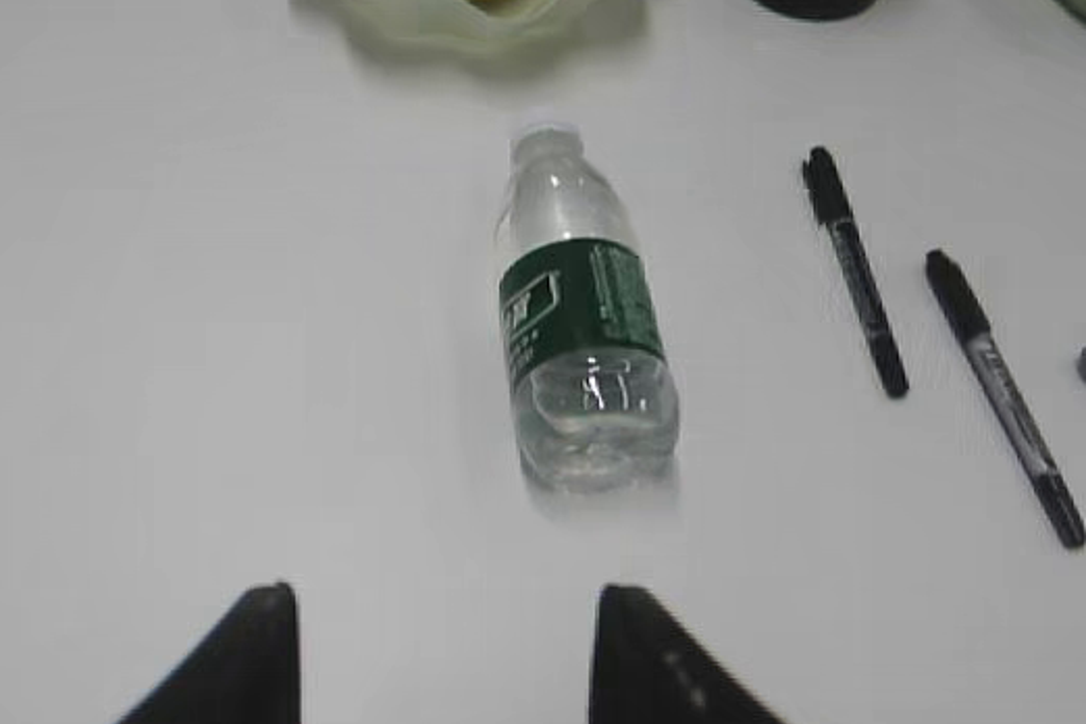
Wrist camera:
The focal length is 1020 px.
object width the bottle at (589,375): 5.5 centimeters.
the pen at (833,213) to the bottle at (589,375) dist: 18.4 centimeters.
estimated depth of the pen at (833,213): 46.9 centimeters.
